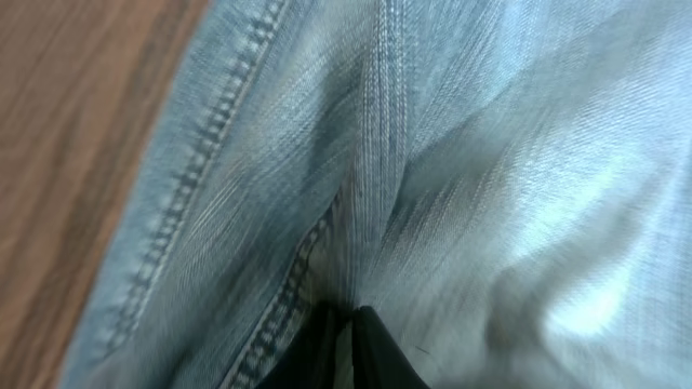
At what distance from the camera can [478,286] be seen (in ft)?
0.375

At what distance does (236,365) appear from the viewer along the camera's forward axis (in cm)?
11.3

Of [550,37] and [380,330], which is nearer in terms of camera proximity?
[380,330]

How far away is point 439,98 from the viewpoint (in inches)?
4.42

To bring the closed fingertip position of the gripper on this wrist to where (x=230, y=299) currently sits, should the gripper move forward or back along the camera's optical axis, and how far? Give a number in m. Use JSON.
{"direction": "forward", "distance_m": 0.018}

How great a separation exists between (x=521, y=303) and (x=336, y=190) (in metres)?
0.071

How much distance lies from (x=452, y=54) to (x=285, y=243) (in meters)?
0.081

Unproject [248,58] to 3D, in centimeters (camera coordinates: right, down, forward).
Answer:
(-3.2, -4.4, 11.3)

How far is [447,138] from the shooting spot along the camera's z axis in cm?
11.3

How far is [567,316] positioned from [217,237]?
115 mm

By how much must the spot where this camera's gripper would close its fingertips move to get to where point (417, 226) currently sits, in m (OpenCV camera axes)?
(0.023, -0.024, 0.016)

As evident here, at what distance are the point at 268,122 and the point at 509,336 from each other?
10.5 centimetres

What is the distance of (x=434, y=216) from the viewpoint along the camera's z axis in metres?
0.111

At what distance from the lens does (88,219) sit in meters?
0.115

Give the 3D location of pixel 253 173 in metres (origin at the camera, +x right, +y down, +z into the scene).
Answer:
(-0.030, -0.007, 0.112)

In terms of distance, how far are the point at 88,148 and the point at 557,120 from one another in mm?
152

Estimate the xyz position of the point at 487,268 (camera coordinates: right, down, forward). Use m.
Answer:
(0.045, 0.024, 0.114)

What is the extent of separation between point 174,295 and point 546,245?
0.402 feet

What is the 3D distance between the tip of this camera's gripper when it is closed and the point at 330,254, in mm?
22

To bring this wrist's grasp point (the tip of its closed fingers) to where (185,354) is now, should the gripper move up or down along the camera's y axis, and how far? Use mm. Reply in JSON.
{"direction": "down", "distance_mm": 19}

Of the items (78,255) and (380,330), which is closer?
(380,330)

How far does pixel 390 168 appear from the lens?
111 millimetres

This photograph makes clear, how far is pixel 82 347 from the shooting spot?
11.5cm

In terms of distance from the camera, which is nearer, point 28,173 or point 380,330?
point 380,330

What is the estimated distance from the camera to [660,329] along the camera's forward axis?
0.110 metres
